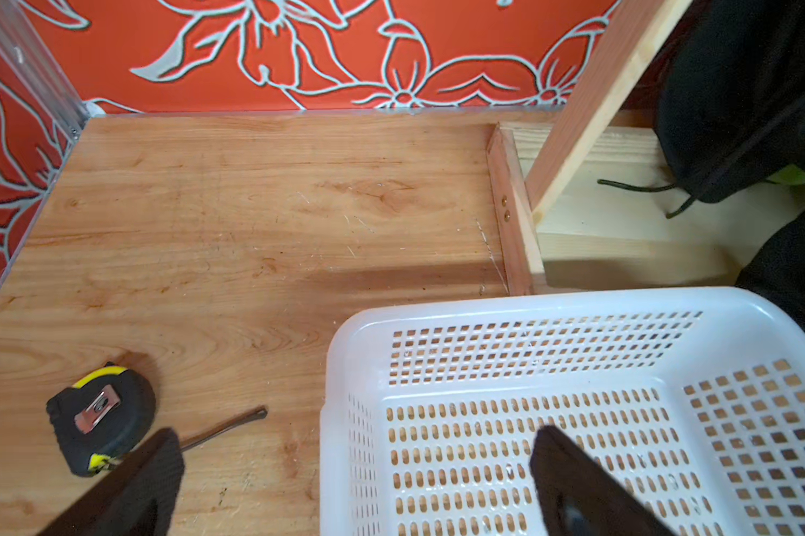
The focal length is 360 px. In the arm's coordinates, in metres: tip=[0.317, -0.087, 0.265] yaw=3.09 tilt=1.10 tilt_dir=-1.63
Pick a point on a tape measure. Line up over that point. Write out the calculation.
Tape measure: at (101, 413)
Going straight down, the gripper lands at: (347, 487)
Gap right in the image ~ -0.201 m
Gap up in the image ~ 0.052 m
Image right, in the arm's axes = (cos(yaw), sin(yaw)) = (cos(3.09), sin(3.09)) = (-0.999, 0.052)
Image up, in the arm's axes = (-sin(yaw), cos(yaw)) = (-0.052, -0.999)
Move = gap right * image right + gap up * image up = -0.201 * (-0.999, 0.052) + 0.052 * (-0.052, -0.999) = (0.198, -0.062) m
Target = tip + move = (0.317, -0.087) + (0.198, -0.062) = (0.515, -0.149) m
Length of the move = sqrt(0.198**2 + (-0.062)**2) = 0.207 m
Lined up before the move (within 0.02 m)? 0.207 >= 0.02, so no
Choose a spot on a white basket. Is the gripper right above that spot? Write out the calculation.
White basket: at (685, 381)
Going straight down, the gripper lands at: (347, 487)
Gap right in the image ~ 0.300 m
Gap up in the image ~ 0.080 m
Image right, in the arm's axes = (cos(yaw), sin(yaw)) = (cos(3.09), sin(3.09)) = (-0.999, 0.052)
Image up, in the arm's axes = (-sin(yaw), cos(yaw)) = (-0.052, -0.999)
Move = gap right * image right + gap up * image up = 0.300 * (-0.999, 0.052) + 0.080 * (-0.052, -0.999) = (-0.304, -0.064) m
Target = tip + move = (0.317, -0.087) + (-0.304, -0.064) = (0.013, -0.151) m
Length of the move = sqrt((-0.304)**2 + (-0.064)**2) = 0.311 m
Lined up (within 0.02 m)? 0.311 >= 0.02, so no
